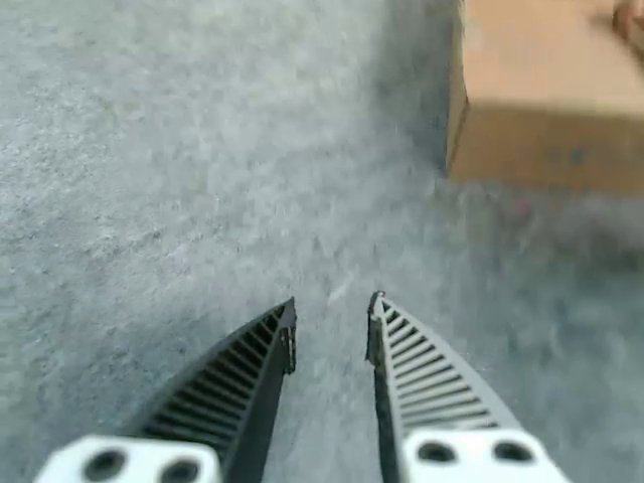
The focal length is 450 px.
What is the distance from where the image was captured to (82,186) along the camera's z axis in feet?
0.742

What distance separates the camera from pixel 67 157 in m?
0.237

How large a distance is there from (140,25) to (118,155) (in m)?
0.105

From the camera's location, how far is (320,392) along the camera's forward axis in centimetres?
16.6

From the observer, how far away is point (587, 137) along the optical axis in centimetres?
16.6

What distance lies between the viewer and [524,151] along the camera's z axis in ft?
0.589

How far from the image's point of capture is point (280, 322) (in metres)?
0.119

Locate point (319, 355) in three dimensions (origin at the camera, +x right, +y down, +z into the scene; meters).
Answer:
(-0.001, 0.043, 0.172)

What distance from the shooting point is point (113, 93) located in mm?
257

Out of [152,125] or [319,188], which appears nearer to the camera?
[319,188]

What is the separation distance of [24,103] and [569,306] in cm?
29.8

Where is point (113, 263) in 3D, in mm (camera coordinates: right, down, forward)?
(-93, 9, 203)

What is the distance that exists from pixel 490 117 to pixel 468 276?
61mm

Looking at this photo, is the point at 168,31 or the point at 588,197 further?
the point at 168,31

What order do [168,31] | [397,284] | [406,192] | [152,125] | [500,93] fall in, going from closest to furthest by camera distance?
1. [500,93]
2. [397,284]
3. [406,192]
4. [152,125]
5. [168,31]

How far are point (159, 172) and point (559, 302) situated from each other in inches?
7.37

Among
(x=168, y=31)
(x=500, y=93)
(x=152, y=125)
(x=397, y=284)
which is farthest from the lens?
(x=168, y=31)

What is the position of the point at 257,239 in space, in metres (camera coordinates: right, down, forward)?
(-0.029, -0.001, 0.200)

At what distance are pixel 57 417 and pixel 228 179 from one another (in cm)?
12.0

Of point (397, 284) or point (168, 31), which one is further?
point (168, 31)

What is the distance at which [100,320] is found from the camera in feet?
0.624

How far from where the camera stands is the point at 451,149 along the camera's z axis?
18.9 cm

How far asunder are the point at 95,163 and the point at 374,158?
142mm
